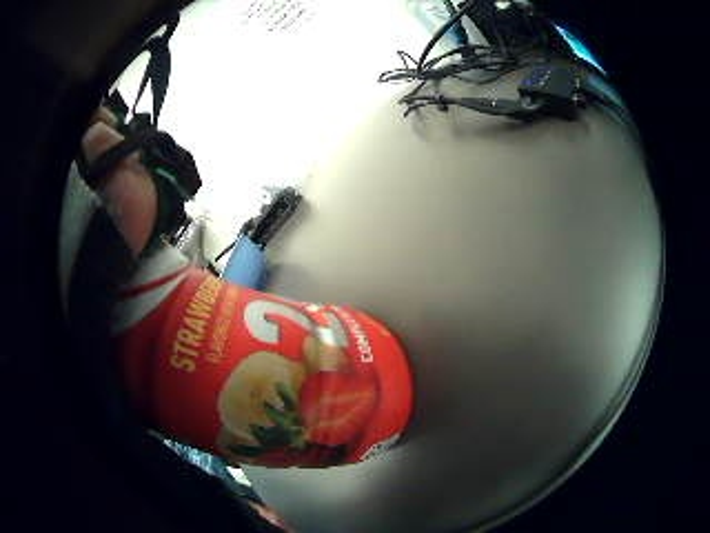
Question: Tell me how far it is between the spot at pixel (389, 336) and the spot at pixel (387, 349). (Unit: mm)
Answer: 9mm

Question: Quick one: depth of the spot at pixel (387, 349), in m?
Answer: 0.069m

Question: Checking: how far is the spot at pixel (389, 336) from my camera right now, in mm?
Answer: 78mm

